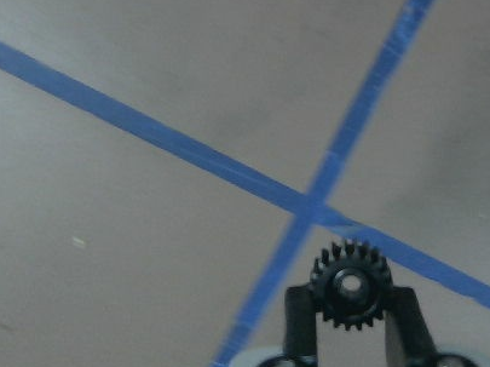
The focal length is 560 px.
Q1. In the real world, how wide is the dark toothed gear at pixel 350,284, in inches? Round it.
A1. 1 inch

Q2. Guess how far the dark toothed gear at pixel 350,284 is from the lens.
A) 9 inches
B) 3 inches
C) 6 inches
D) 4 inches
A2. C) 6 inches

